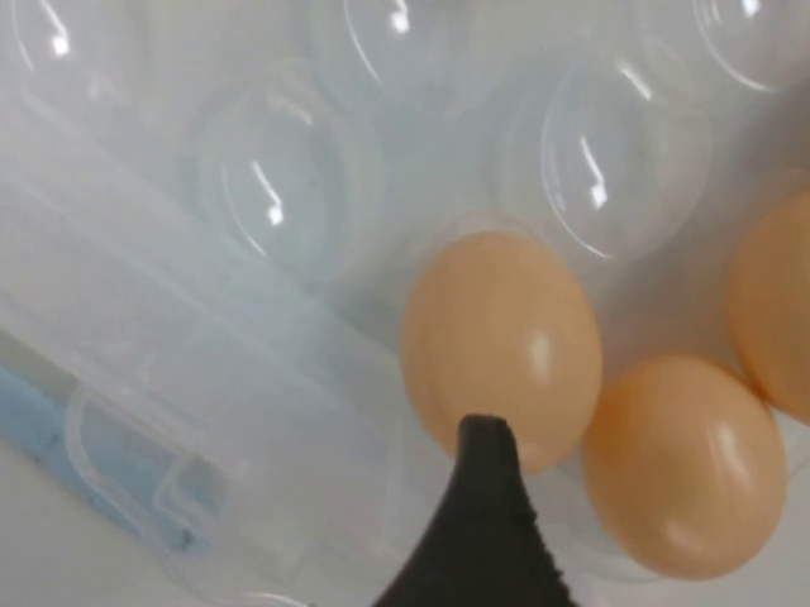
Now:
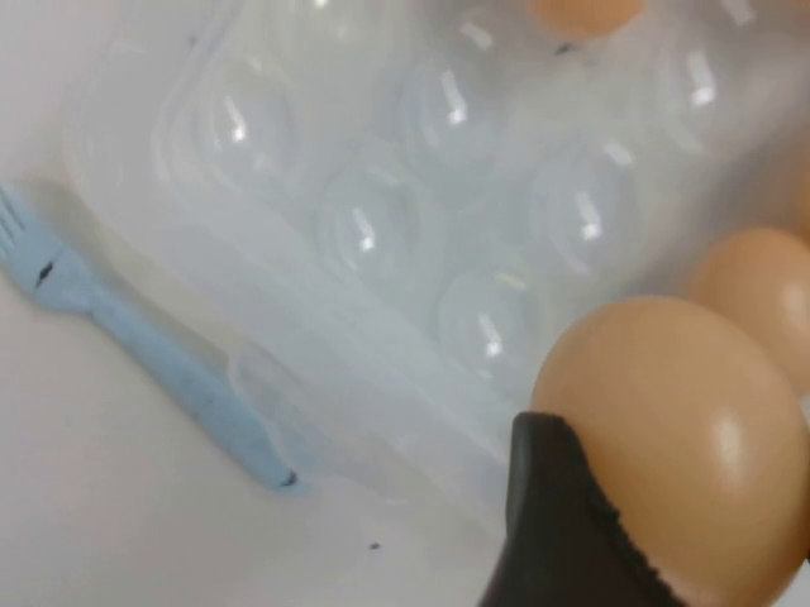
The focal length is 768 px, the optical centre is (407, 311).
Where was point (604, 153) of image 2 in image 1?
[608, 80]
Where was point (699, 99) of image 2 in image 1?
[745, 6]
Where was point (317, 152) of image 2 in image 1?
[185, 74]
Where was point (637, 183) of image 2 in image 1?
[651, 124]
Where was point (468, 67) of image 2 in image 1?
out of view
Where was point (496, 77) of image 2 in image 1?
out of view
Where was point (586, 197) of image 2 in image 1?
[581, 144]
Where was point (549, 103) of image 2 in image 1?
[533, 4]
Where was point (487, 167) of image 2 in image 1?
[442, 99]
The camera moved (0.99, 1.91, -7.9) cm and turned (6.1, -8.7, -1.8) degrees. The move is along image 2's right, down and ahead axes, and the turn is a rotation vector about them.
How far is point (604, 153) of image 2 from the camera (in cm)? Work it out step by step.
Match in image 1: (608, 80)
Lens distortion: small
With the camera's turn undone = (608, 80) rotated by (-6.1, 8.7, 1.8) degrees = (738, 165)
Disparity in x = 738 - 604 = 134 px
Pixels from centre = 738 - 407 = 331 px
Depth = (focal length * move right - pixels from centre * move ahead) / disparity = (768 * 0.99 - 331 * (-7.9)) / 134 = (760.32 - (-2614.9)) / 134 = 3375.22 / 134 = 25.2 cm
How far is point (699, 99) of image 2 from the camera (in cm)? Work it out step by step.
Match in image 1: (745, 6)
Lens distortion: small
With the camera's turn undone = (745, 6) rotated by (-6.1, 8.7, 1.8) degrees = (888, 89)
Disparity in x = 888 - 699 = 189 px
Pixels from centre = 888 - 407 = 481 px
Depth = (focal length * move right - pixels from centre * move ahead) / disparity = (768 * 0.99 - 481 * (-7.9)) / 189 = (760.32 - (-3799.9)) / 189 = 4560.22 / 189 = 24.1 cm
